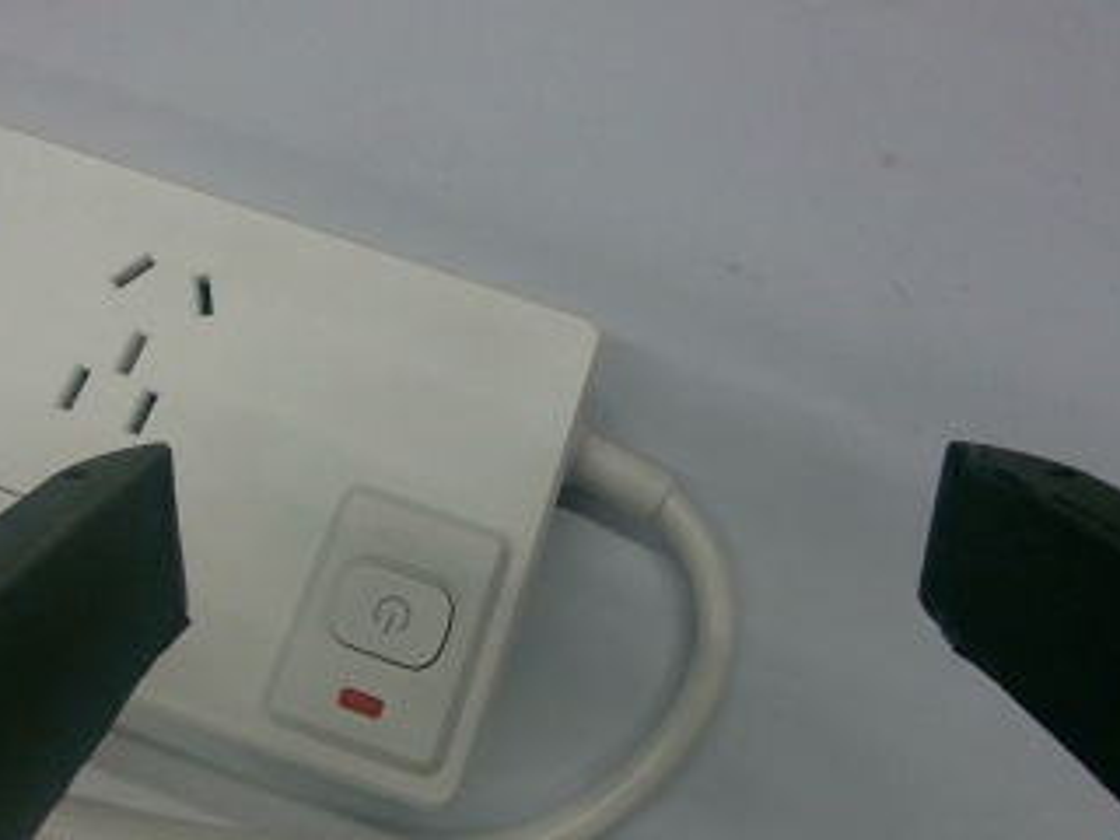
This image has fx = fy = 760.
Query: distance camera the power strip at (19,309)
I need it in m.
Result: That's 0.132m.
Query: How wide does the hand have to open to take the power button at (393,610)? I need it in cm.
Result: 1.3cm, roughly.
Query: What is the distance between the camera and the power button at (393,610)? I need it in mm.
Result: I'd say 118mm.
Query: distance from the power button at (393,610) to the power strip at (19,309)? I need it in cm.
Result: The distance is about 8.4cm.
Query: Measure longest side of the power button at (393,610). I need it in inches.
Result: I make the power button at (393,610) about 0.7in.
